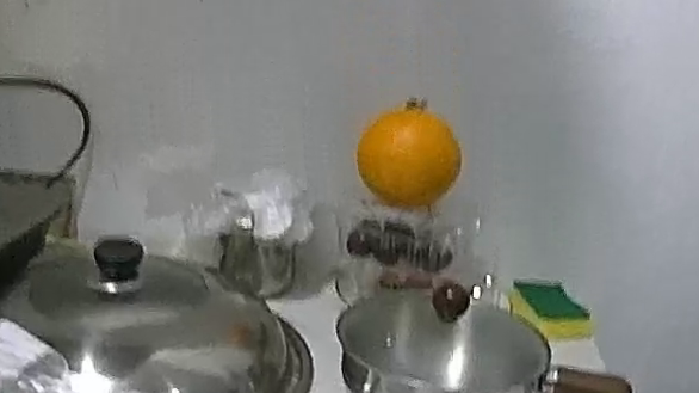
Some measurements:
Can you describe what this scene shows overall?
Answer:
Several kitchen items are crowded together in front of a plain pale wall. There is metal cookware, a clear container holding dark round things, and a round fruit on top of it. A cleaning sponge lies off to the right.
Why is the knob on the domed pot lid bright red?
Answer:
The knob on the domed lid is actually black, not red.
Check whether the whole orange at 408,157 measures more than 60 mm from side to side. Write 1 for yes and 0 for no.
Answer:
1
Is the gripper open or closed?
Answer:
Can't tell; it isn't clearly visible.
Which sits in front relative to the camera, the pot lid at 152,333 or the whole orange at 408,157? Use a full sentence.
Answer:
Comparing how far the pot lid at 152,333 and the whole orange at 408,157 are from the camera, the nearer is the pot lid.
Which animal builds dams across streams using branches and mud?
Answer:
Beavers build dams across streams using branches and mud.
